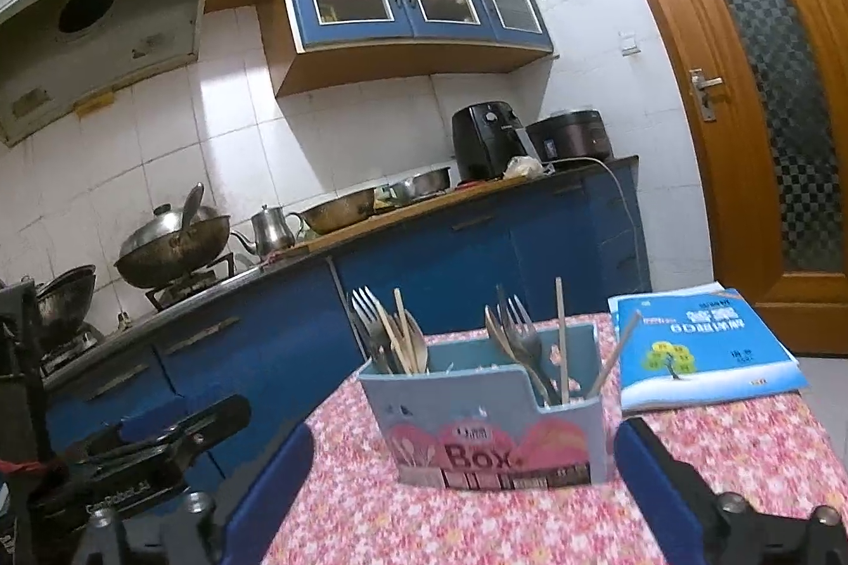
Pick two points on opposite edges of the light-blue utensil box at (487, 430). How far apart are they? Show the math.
Actual size ≈ 12.7 cm
Endpoints: (475, 338), (495, 489)
Size in the image = sqrt((495 - 475)^2 + (489 - 338)^2) = 152 px
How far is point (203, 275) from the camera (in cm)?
75.2
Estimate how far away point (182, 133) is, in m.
0.859
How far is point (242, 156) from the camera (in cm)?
99.3
